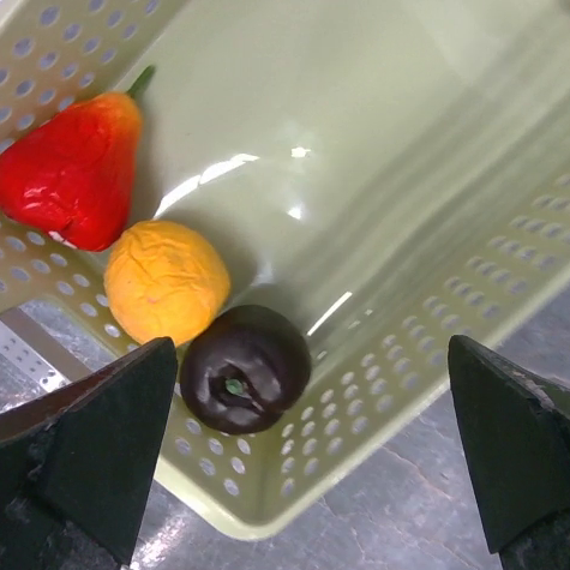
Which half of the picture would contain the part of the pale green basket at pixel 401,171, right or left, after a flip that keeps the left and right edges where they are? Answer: Right.
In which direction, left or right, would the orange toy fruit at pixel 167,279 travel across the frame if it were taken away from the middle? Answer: Left.
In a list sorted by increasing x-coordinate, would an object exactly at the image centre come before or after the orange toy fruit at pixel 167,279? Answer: After.
